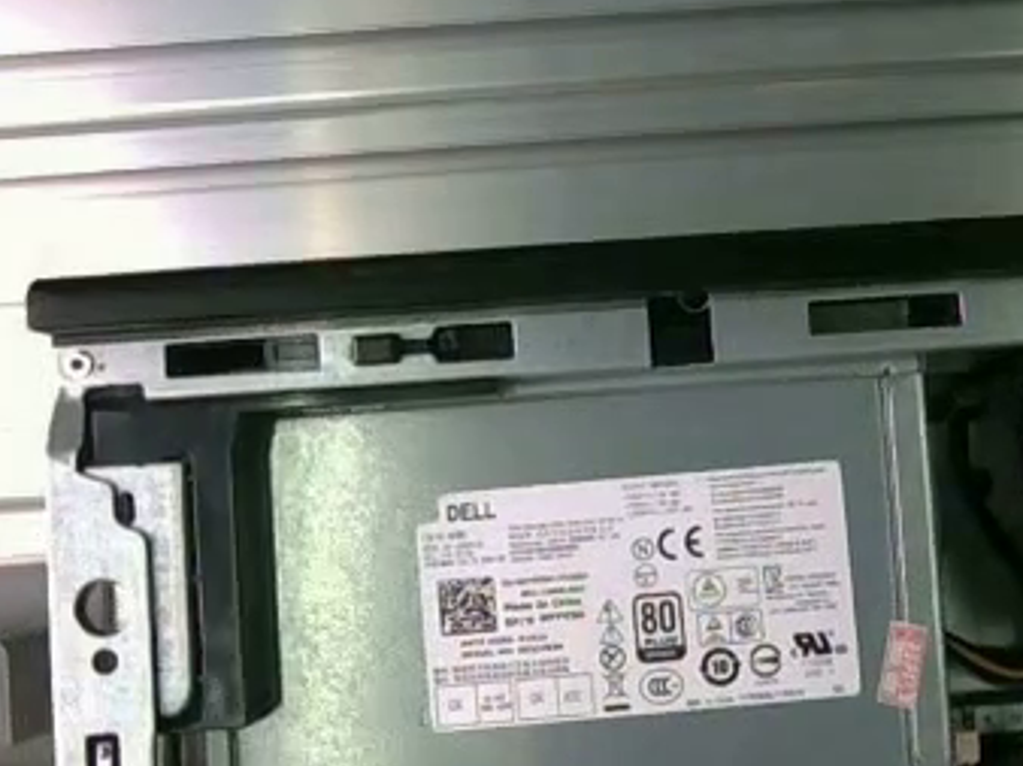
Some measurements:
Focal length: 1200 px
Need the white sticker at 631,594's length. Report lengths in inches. 3.0
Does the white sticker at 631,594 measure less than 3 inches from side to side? Yes
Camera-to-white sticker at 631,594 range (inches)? 8.5
